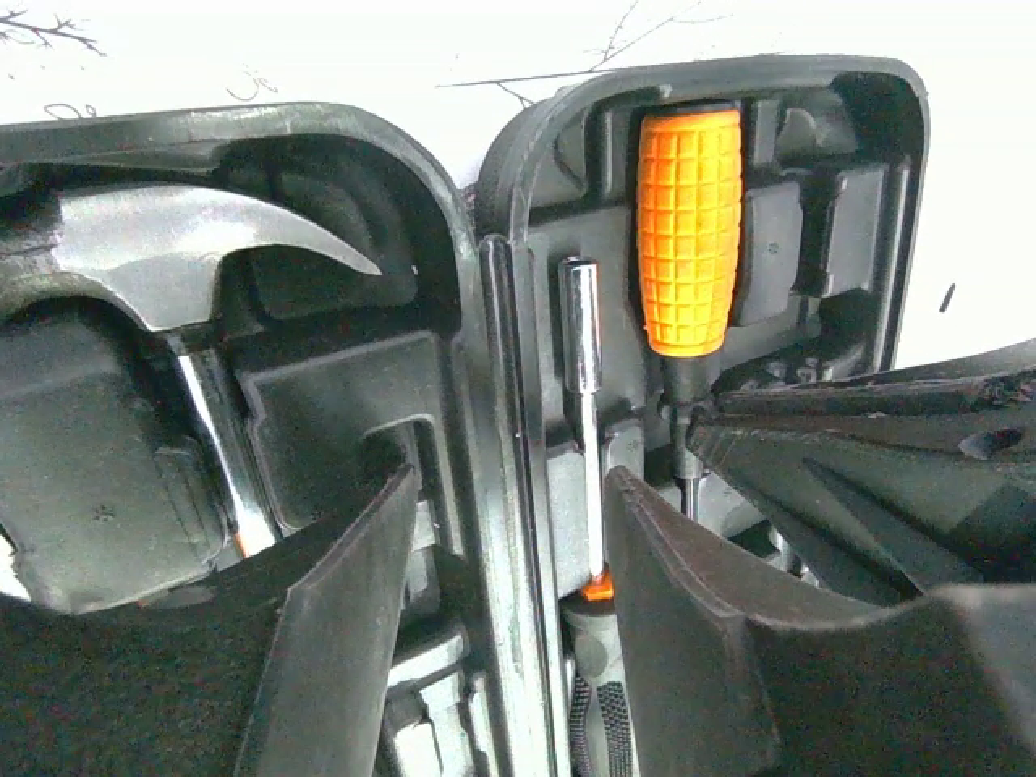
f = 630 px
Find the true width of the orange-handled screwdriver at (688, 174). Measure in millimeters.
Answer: 24 millimeters
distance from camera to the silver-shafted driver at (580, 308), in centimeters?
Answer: 15.4 centimeters
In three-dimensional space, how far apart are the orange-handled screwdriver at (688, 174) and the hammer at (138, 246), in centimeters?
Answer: 12.0 centimeters
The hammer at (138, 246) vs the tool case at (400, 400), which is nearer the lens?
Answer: the hammer
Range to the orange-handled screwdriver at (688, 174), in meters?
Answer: 0.154 meters
